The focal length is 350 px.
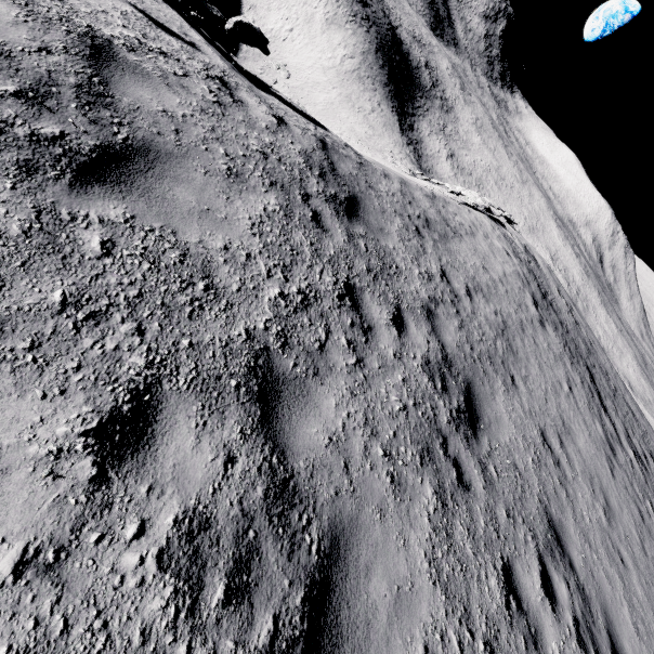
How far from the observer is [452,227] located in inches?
457

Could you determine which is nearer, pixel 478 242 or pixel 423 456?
pixel 423 456

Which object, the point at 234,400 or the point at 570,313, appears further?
the point at 570,313

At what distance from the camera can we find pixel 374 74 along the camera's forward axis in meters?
64.0

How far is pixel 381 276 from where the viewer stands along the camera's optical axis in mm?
5841

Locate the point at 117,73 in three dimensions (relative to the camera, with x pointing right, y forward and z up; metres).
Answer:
(-2.29, 3.72, 2.78)

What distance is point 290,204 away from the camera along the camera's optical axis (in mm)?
4912

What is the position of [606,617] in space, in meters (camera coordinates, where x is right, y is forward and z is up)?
(4.46, 5.63, -4.63)

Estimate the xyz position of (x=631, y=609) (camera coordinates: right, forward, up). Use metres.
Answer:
(5.58, 6.47, -5.15)

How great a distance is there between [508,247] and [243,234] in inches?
687

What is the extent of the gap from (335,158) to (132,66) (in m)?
3.93

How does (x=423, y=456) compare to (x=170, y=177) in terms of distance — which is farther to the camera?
(x=423, y=456)

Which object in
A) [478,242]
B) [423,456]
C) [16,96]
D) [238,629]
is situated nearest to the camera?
[238,629]

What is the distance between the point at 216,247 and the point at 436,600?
4.08 m

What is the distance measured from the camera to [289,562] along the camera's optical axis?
2567 mm

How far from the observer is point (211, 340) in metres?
2.98

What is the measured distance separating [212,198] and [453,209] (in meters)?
12.0

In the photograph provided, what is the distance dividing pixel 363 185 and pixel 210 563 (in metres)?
7.10

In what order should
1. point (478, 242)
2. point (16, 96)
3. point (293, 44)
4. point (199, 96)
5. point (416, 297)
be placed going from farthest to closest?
point (293, 44) > point (478, 242) > point (416, 297) > point (199, 96) > point (16, 96)

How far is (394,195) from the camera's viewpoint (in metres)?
8.71

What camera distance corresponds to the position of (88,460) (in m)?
2.03

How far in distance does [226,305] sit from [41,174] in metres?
1.70

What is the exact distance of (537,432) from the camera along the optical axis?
7.41 m
